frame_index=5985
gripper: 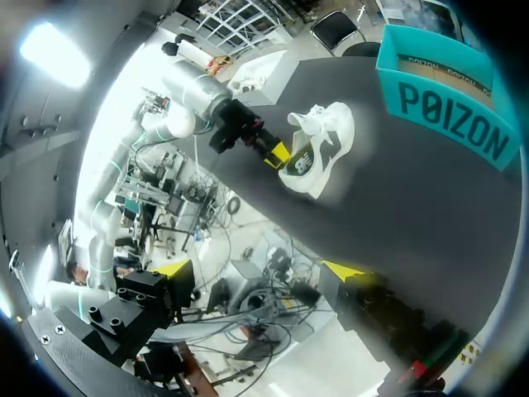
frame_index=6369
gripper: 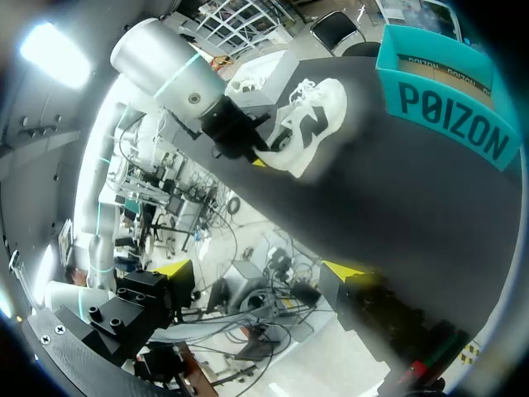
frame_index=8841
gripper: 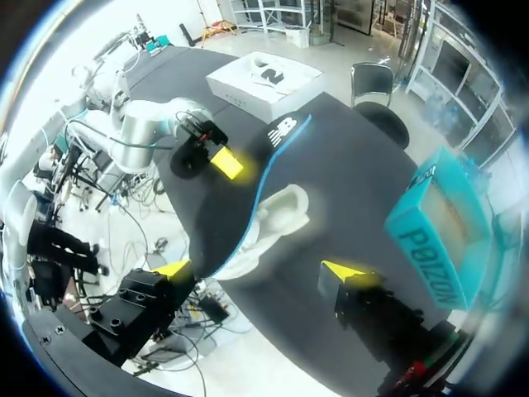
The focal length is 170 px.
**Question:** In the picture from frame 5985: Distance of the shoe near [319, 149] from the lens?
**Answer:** Approx. 0.367 m

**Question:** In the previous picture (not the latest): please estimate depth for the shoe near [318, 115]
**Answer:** Approx. 0.337 m

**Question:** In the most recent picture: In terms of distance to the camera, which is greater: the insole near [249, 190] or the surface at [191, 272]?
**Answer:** The insole near [249, 190]

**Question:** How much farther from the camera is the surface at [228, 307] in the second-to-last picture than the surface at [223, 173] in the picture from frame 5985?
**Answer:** 0.356 m

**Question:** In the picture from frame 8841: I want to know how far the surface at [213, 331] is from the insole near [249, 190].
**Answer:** Approx. 1.129 m

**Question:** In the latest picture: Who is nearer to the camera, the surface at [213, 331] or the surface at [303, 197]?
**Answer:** The surface at [303, 197]

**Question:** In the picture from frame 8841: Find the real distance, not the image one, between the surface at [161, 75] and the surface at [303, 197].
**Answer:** Approx. 1.360 m

